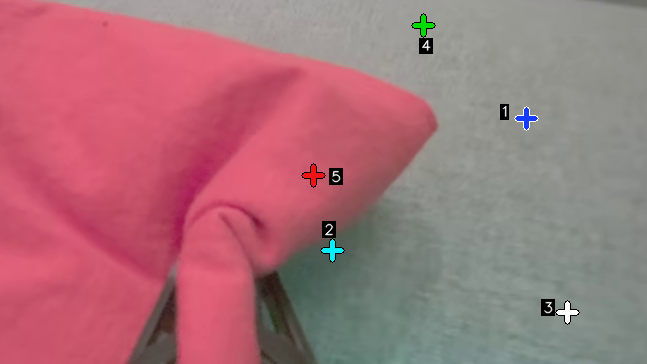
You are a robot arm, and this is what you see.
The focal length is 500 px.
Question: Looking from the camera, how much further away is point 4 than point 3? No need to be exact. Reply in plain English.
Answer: by 92 millimetres

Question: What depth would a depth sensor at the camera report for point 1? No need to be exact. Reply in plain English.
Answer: Roughly 172 millimetres.

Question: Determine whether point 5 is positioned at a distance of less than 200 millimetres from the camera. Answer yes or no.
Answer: yes

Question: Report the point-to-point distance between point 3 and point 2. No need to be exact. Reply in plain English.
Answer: That's roughly 54 millimetres.

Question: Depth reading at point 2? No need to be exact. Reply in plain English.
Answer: Around 129 millimetres.

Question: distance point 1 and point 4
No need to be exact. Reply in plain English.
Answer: Around 64 millimetres.

